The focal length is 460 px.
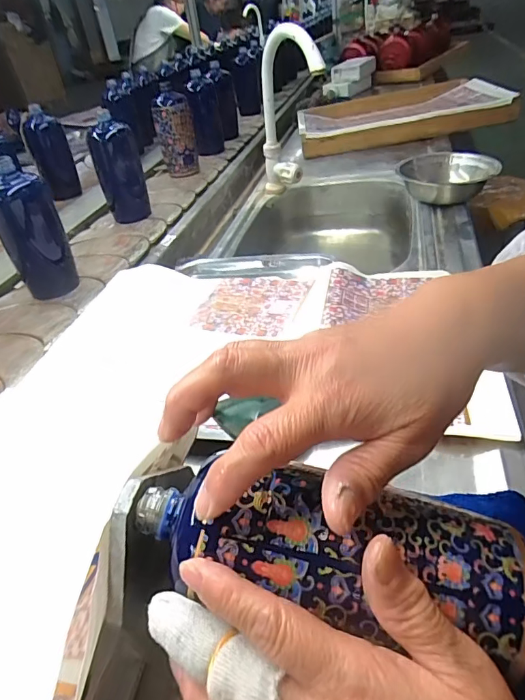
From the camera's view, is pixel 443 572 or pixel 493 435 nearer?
pixel 443 572

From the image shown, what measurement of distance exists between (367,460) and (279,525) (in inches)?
1.98

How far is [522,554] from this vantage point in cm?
20.7

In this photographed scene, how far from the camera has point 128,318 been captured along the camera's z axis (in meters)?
0.601

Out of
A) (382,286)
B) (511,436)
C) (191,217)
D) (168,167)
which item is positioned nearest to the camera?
(511,436)

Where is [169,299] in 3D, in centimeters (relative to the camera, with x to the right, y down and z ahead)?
(-13.1, -7.0, 64.1)

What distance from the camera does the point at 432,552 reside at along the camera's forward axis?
0.660 feet

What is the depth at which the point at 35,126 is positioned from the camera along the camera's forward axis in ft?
3.305

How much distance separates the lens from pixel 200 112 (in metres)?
1.152

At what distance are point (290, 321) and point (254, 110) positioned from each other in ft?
4.414

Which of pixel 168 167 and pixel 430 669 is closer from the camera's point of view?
pixel 430 669

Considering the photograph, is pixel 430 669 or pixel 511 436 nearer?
pixel 430 669

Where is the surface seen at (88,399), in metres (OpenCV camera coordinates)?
(-0.184, 0.052, 0.482)

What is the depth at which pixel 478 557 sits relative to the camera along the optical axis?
7.97 inches

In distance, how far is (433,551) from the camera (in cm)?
20.2

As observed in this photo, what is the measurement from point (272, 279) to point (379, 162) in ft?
1.738

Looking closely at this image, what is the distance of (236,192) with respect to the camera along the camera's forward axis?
1051mm

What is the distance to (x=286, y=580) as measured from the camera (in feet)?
0.651

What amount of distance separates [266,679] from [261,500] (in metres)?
0.068

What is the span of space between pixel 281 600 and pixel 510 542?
0.111m

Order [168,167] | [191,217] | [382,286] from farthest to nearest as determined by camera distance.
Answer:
[168,167] > [191,217] > [382,286]

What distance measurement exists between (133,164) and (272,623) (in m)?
0.902

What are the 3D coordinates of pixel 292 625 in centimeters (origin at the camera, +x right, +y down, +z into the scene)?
(1.2, 10.7, 17.7)
